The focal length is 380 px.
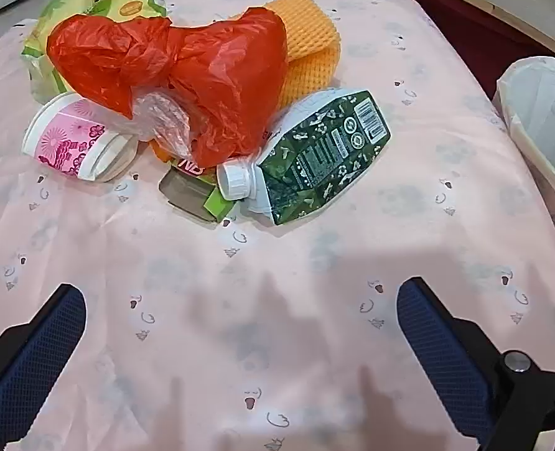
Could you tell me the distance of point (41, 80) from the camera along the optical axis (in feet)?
1.049

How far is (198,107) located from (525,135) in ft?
0.935

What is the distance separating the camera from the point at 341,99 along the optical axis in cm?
27.0

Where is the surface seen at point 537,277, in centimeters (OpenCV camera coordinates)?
(19.4, 4.6, 23.7)

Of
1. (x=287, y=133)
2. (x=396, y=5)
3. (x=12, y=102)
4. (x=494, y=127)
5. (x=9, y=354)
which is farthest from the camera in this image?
(x=396, y=5)

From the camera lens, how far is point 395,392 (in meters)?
0.206

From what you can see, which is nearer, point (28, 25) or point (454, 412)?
point (454, 412)

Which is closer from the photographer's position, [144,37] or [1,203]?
[144,37]

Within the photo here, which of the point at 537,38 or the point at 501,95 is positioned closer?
the point at 501,95

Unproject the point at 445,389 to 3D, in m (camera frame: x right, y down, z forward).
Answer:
(0.043, 0.043, 0.085)

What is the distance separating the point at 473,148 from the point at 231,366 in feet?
0.863

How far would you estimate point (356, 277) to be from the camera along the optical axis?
0.249 m

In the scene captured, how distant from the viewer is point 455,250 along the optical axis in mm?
255

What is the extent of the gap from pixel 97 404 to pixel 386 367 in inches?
6.91

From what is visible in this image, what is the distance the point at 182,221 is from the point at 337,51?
0.647 feet

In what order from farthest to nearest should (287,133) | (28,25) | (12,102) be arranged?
(28,25) → (12,102) → (287,133)

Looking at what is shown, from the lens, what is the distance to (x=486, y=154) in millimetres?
298

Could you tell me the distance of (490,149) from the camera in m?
0.300

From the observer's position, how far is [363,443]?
19.1cm

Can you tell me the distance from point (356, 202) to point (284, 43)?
125mm

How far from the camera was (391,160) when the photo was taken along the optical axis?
0.301m

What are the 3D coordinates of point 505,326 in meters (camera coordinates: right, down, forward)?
(0.154, 0.073, 0.221)
